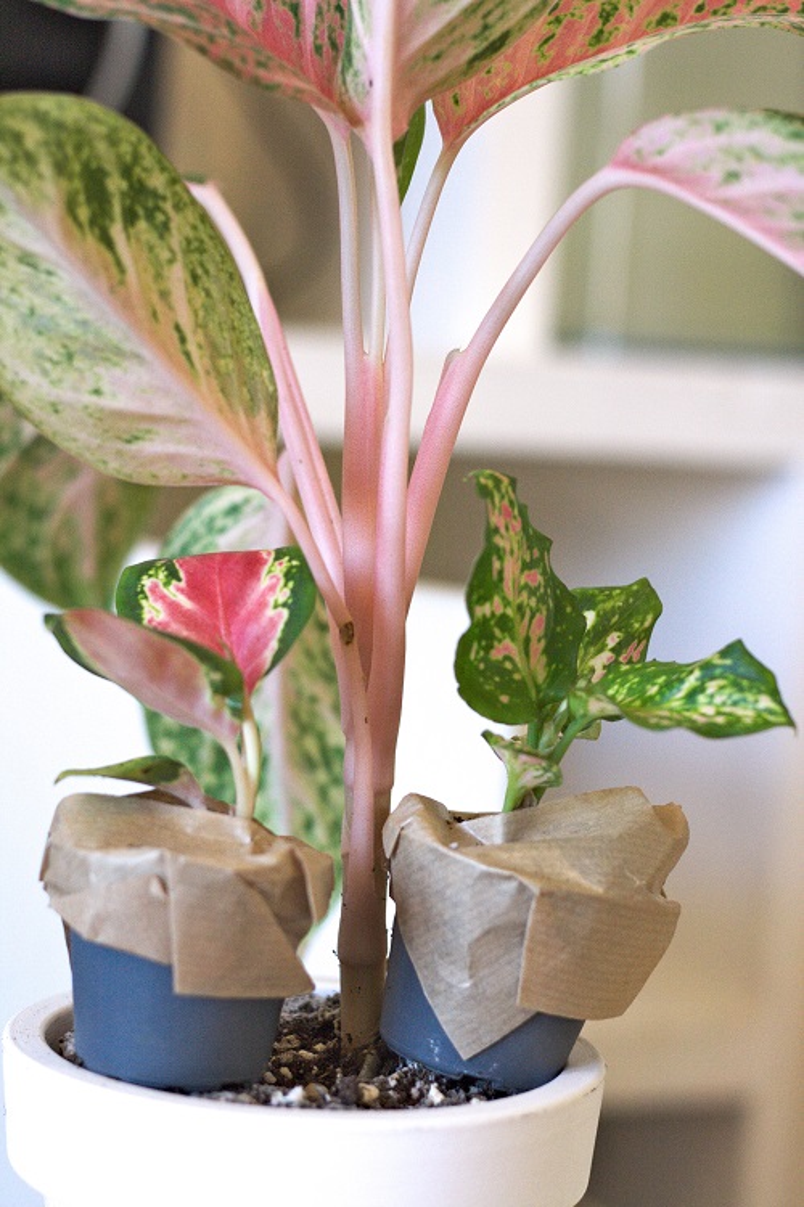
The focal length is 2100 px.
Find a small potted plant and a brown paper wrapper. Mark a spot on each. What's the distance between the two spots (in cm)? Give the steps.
Small potted plant: at (555, 859), depth ≈ 53.0 cm
Brown paper wrapper: at (534, 907), depth ≈ 51.5 cm
Offset in the image plane ≈ 1.2 cm
Depth offset = 53.0 − 51.5 = 1.5 cm
Straight-line distance = √(offset in the image plane² + depth offset²) = √(1.2² + 1.5²) = 1.9 cm
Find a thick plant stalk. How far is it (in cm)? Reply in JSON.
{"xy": [470, 372], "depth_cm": 59.2}
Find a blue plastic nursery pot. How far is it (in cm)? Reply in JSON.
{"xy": [163, 1024], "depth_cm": 52.3}
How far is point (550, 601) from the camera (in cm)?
56.3
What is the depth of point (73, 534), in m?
0.770
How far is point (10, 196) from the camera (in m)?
0.506
